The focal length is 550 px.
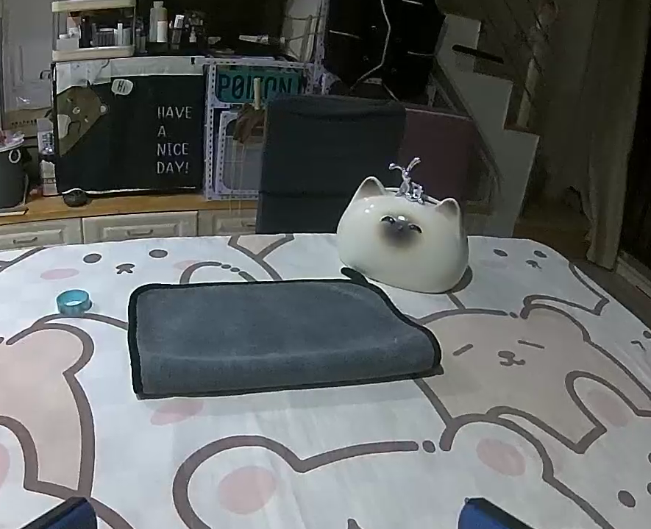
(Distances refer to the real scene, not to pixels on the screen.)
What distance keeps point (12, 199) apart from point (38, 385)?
1918mm

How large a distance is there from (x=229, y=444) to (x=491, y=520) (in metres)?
0.332

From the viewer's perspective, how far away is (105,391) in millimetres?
451

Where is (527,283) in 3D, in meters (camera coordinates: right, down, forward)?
(0.298, 0.019, 0.778)

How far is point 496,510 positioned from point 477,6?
248.9 centimetres

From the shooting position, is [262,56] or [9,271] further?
[262,56]

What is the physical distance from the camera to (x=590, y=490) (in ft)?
1.385

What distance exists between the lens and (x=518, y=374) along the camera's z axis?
0.567m

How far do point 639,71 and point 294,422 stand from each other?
3068mm

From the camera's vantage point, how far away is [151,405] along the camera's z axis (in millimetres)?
443

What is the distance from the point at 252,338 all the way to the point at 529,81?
7.801 feet

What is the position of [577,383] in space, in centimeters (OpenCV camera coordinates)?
(28.7, 12.2, 56.7)

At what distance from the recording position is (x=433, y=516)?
0.380 meters

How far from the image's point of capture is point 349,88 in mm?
2147

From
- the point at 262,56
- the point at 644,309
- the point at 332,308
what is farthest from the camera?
the point at 644,309

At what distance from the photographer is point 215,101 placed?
2.079m

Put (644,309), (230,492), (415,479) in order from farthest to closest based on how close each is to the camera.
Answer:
(644,309)
(415,479)
(230,492)

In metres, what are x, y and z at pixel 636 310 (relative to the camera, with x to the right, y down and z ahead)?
(1.614, 0.164, 2.519)

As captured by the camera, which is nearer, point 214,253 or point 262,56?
point 214,253

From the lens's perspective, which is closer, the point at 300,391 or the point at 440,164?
the point at 300,391

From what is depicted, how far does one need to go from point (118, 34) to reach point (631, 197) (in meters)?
2.812

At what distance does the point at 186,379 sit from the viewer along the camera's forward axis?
456mm

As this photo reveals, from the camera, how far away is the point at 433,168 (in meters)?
2.193
